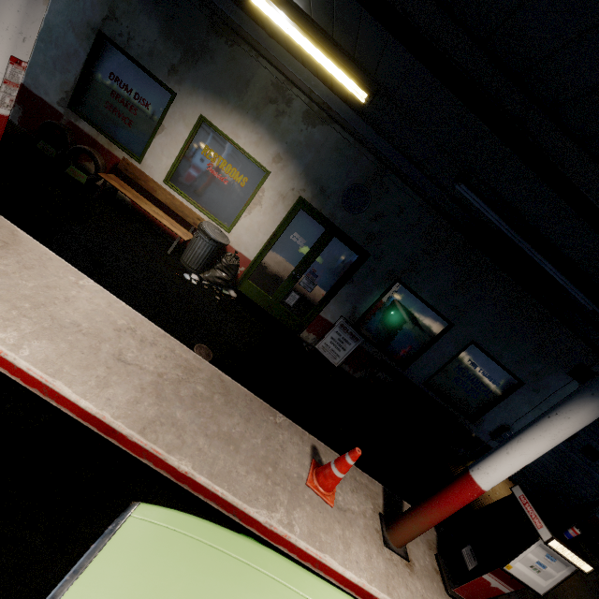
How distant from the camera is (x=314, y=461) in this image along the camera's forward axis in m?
3.95

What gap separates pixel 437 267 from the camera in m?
6.40

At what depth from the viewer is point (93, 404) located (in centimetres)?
271

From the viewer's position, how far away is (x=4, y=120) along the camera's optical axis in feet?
9.30

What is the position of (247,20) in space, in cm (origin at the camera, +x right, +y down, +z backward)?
(-90, -484, -518)

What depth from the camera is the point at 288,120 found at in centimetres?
579

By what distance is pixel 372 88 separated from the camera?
3.77m

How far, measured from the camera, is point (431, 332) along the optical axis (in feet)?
22.7

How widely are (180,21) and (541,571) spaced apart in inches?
382

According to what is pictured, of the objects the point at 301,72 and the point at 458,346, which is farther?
the point at 458,346

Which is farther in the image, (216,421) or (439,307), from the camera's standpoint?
(439,307)

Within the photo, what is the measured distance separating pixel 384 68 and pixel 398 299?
4.47 meters

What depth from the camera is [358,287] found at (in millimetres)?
6703

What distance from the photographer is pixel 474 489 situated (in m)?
3.33

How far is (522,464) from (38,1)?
619 cm

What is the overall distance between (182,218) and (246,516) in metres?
5.73

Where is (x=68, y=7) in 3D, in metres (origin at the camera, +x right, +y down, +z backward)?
(-4.27, -5.41, -5.54)

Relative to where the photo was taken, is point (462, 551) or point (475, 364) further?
point (475, 364)

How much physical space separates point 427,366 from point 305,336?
2992 millimetres

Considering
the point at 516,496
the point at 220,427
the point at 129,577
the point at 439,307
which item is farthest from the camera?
the point at 439,307

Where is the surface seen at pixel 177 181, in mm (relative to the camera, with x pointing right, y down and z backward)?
(-2608, -2528, -6395)

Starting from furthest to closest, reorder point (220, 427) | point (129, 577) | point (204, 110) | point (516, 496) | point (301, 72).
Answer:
point (204, 110)
point (301, 72)
point (516, 496)
point (220, 427)
point (129, 577)

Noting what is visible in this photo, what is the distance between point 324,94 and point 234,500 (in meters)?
6.28
